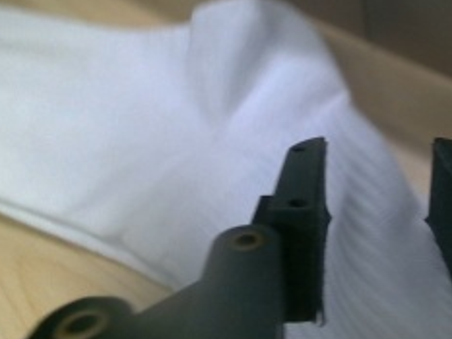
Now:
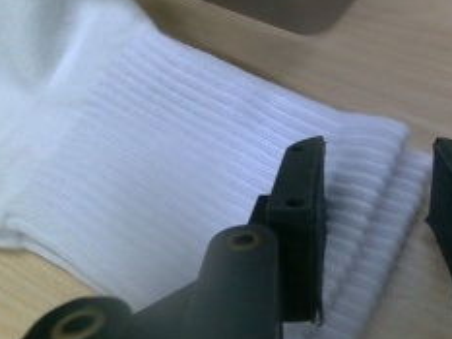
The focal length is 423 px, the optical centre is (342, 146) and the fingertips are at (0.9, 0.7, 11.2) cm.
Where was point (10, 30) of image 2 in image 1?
[212, 59]
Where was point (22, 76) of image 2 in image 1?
[208, 106]
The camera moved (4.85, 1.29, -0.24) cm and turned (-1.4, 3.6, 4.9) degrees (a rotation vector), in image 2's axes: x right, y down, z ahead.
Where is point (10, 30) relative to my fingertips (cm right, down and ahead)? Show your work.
In image 1: (212, 59)
Lens distortion: small
Corrected for the turn = (212, 59) rotated by (1.4, -3.6, -4.9) degrees = (174, 59)
Parallax in x = 174 - 10 = 164 px
Pixels from centre = 174 - 342 = -168 px
Depth = (focal length * move right - pixels from centre * move ahead) / parallax = (423 * 4.85 - (-168) * (-0.24)) / 164 = (2051.55 - 40.32) / 164 = 2011.23 / 164 = 12.3 cm
Right of the camera = (x - centre x) * depth / focal length = (10 - 342) * 12.3 / 423 = -9.7 cm
Down from the camera = (y - centre y) * depth / focal length = (30 - 146) * 12.3 / 423 = -3.4 cm
From the fingertips = (right, down, depth) - fingertips = (-9.7, -3.4, 12.3) - (0.9, 0.7, 11.2) = (-10.6, -4.1, 1.1) cm
If I closed now, would that point be between the fingertips? no
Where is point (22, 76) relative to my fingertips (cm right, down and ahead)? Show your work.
In image 1: (208, 106)
Lens distortion: small
Corrected for the turn = (208, 106) rotated by (1.4, -3.6, -4.9) degrees = (174, 108)
Parallax in x = 174 - 22 = 152 px
Pixels from centre = 174 - 342 = -168 px
Depth = (focal length * move right - pixels from centre * move ahead) / parallax = (423 * 4.85 - (-168) * (-0.24)) / 152 = (2051.55 - 40.32) / 152 = 2011.23 / 152 = 13.2 cm
Right of the camera = (x - centre x) * depth / focal length = (22 - 342) * 13.2 / 423 = -10.0 cm
Down from the camera = (y - centre y) * depth / focal length = (76 - 146) * 13.2 / 423 = -2.2 cm
From the fingertips = (right, down, depth) - fingertips = (-10.0, -2.2, 13.2) - (0.9, 0.7, 11.2) = (-10.9, -2.9, 2.0) cm
If I closed now, would that point be between the fingertips? no
